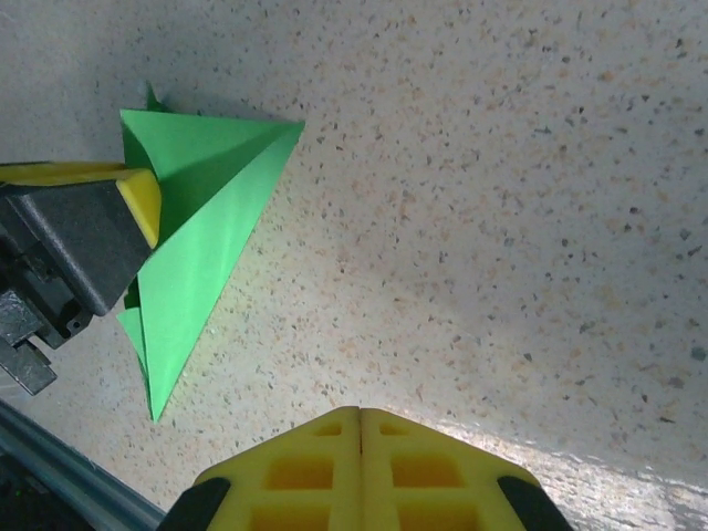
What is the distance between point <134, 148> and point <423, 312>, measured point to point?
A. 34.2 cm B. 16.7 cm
B
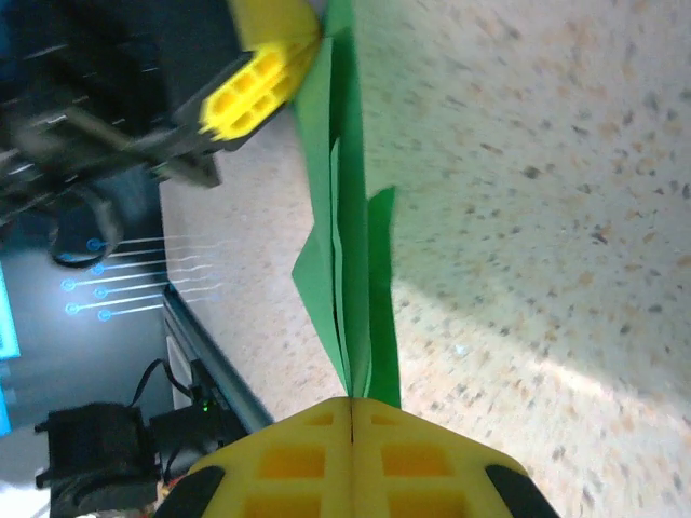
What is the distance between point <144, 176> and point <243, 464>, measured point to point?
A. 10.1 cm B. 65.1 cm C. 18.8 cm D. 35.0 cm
B
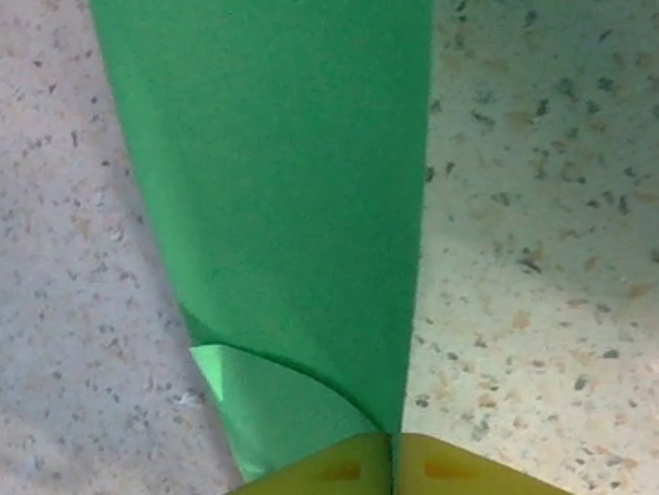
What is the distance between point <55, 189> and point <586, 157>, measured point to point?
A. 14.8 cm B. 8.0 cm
A
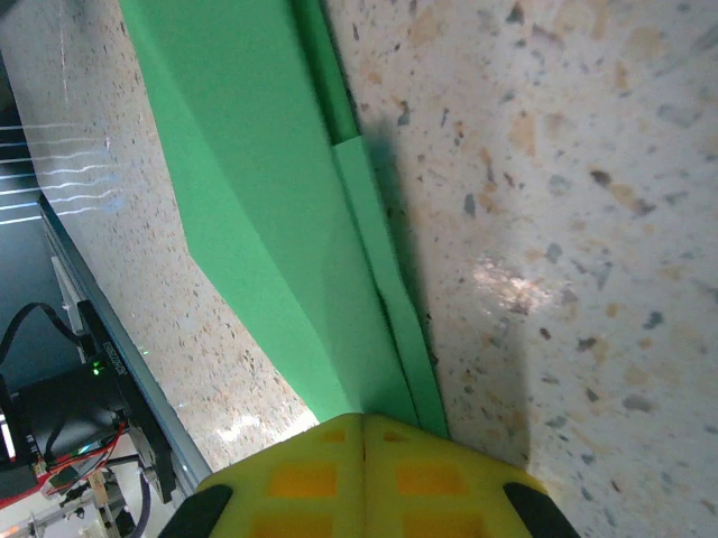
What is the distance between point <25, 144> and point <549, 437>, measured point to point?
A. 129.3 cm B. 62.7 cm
B
